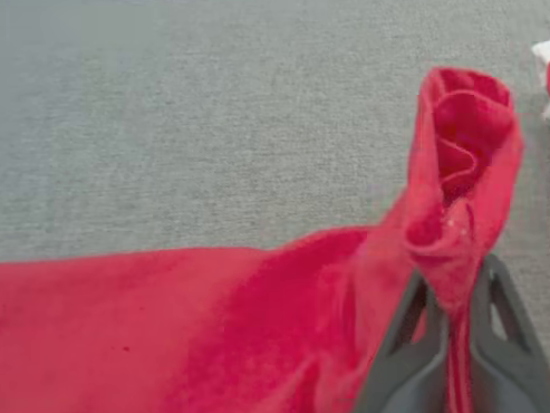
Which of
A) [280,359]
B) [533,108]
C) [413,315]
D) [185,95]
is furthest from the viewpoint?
[185,95]

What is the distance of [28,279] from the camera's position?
0.190 meters

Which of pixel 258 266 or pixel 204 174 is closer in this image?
pixel 258 266

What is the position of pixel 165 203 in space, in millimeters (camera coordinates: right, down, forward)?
(-37, -1, 215)

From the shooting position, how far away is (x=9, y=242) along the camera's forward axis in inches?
8.52

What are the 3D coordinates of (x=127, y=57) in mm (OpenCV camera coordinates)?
(-67, -71, 292)

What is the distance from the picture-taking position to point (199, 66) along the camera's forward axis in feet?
0.908

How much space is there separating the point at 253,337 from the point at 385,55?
0.520 ft

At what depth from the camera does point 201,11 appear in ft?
1.050

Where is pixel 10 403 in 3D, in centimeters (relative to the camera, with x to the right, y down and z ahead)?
(-6.7, 5.2, 16.3)

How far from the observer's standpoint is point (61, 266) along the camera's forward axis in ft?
0.630

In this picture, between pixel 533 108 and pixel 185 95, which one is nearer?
pixel 533 108

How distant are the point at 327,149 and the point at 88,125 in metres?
0.100

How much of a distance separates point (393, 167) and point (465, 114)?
3.26 inches

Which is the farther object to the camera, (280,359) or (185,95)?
(185,95)

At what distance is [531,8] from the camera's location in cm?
27.9

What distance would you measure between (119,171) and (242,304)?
0.293 ft

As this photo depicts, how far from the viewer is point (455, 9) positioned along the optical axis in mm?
288

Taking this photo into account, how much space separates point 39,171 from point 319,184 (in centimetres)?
10.7

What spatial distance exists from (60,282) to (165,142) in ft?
0.242

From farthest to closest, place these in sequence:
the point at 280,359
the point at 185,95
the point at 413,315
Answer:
1. the point at 185,95
2. the point at 280,359
3. the point at 413,315

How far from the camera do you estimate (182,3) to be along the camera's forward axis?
331 mm

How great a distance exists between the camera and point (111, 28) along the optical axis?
31.8 cm
